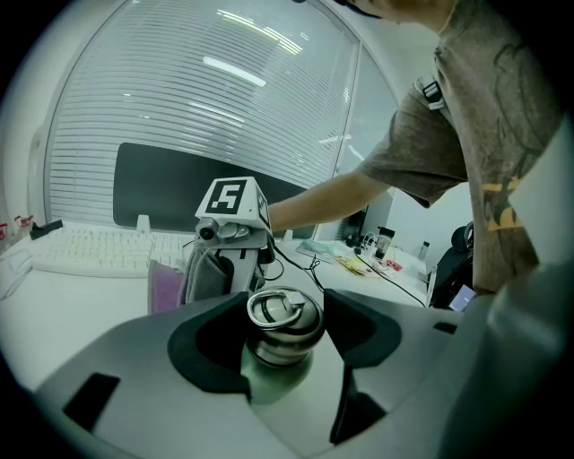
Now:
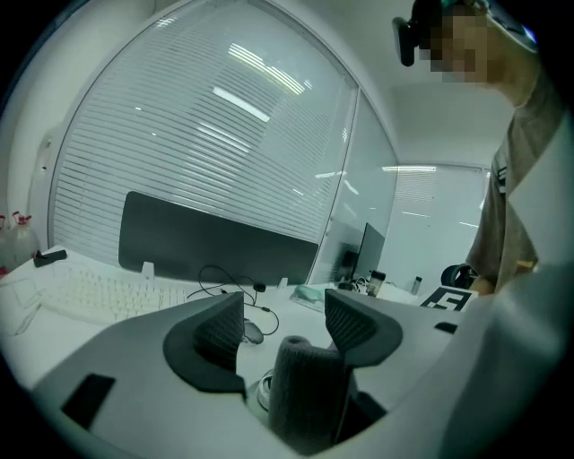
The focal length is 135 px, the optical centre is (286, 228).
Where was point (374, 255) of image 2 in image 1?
[382, 213]
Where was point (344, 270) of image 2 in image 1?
[351, 229]
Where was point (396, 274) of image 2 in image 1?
[404, 238]
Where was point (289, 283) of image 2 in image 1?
[294, 237]
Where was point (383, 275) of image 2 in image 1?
[392, 232]
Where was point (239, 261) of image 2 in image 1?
hidden
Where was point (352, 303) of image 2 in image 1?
on the gripper
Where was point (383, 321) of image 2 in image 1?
on the gripper
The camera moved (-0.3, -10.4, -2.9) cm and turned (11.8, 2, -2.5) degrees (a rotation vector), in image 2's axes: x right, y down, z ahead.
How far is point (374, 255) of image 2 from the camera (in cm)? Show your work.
Same point in image 1: (382, 213)
Lens distortion: too large to triangulate
Estimated depth ≈ 101.5 cm
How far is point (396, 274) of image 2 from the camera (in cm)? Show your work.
Same point in image 1: (404, 238)
Lens distortion: too large to triangulate
Estimated depth ≈ 132.5 cm
